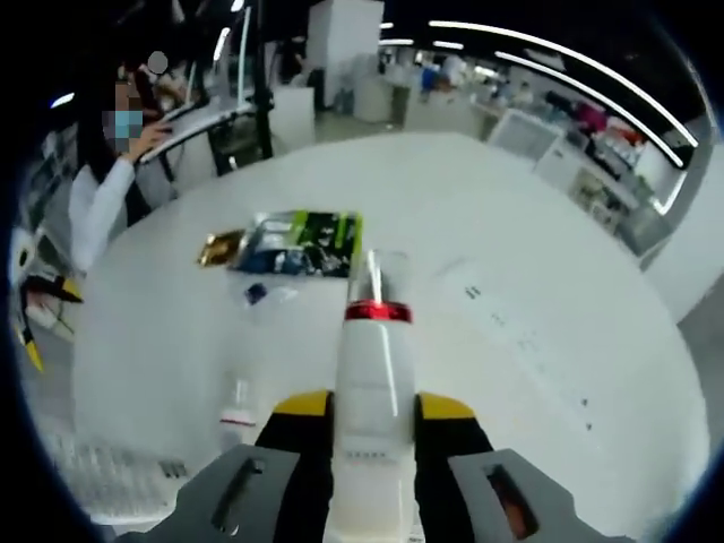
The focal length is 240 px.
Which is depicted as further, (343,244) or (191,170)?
(191,170)

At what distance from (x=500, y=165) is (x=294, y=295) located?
0.633m

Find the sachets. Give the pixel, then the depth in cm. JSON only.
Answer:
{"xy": [299, 242], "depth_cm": 28.1}

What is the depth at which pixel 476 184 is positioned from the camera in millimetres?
438

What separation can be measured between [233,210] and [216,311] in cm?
19.1

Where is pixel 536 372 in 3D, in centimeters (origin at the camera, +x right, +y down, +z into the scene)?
(17.1, 9.6, 20.1)

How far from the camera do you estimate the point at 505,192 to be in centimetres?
43.7

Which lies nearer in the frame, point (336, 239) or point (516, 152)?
point (336, 239)

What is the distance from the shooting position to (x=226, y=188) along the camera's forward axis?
1.219 feet

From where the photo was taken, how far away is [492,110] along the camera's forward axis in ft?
5.248

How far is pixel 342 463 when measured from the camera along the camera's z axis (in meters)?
0.083

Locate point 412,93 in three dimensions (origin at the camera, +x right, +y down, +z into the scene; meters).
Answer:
(0.401, -2.087, 2.010)

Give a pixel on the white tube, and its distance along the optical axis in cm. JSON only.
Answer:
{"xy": [372, 373], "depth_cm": 9.9}

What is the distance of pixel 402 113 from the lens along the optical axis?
105.76 inches

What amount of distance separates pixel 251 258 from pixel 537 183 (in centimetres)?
70.4

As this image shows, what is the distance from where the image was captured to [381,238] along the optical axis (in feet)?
0.993

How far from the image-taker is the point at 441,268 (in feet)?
0.914

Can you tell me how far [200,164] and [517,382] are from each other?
1.659 m

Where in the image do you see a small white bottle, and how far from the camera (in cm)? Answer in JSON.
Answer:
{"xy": [235, 412], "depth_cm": 13.9}

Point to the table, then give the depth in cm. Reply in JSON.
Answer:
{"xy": [543, 338], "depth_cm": 22.6}

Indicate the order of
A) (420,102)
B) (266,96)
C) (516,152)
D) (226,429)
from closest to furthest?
(226,429)
(266,96)
(516,152)
(420,102)

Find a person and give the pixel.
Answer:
(109, 171)
